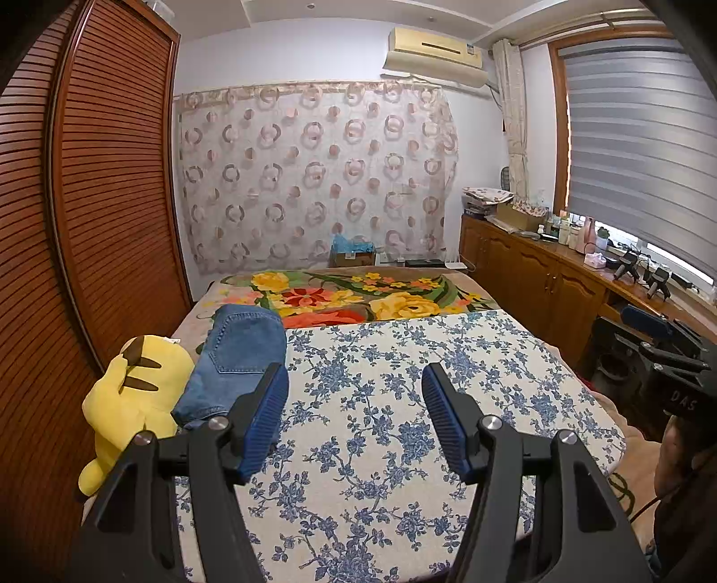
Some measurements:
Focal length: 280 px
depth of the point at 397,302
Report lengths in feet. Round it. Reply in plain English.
Looks like 4 ft.
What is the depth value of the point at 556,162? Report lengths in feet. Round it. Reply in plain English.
Roughly 5 ft from the viewpoint.
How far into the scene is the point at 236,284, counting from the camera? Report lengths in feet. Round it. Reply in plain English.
Looks like 5 ft.
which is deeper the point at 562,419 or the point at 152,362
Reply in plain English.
Looks like the point at 152,362.
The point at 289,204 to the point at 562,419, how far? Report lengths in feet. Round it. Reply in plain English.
The distance is about 7 ft.
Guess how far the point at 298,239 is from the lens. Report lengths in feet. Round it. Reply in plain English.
Looks like 7 ft.
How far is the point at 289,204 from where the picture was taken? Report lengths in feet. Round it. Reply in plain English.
Looks like 7 ft.
